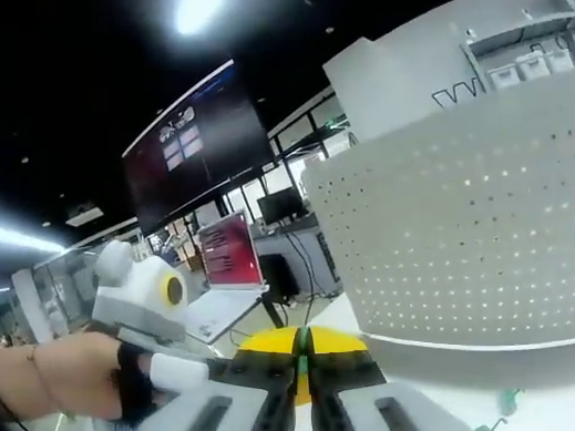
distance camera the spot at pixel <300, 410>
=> 30.3 cm, roughly.
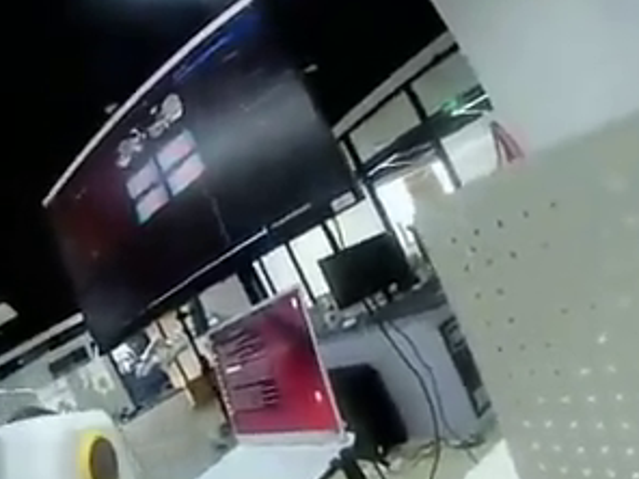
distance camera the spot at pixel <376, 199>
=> 504.4 cm, roughly.
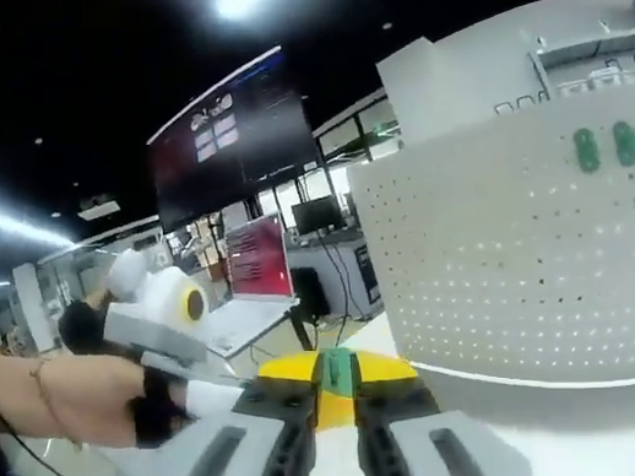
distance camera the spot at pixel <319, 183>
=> 535.2 cm, roughly.
